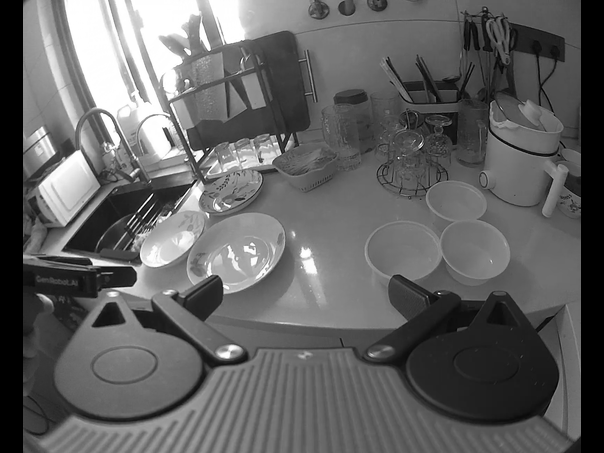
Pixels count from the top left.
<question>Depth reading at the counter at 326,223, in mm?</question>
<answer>511</answer>
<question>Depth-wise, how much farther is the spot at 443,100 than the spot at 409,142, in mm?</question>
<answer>129</answer>
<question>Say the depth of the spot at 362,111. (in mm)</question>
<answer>617</answer>
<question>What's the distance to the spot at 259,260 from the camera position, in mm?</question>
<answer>465</answer>
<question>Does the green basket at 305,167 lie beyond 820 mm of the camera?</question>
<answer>no</answer>
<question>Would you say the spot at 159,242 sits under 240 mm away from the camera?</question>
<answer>no</answer>
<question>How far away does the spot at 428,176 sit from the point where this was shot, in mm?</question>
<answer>533</answer>
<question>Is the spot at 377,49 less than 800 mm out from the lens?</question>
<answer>yes</answer>
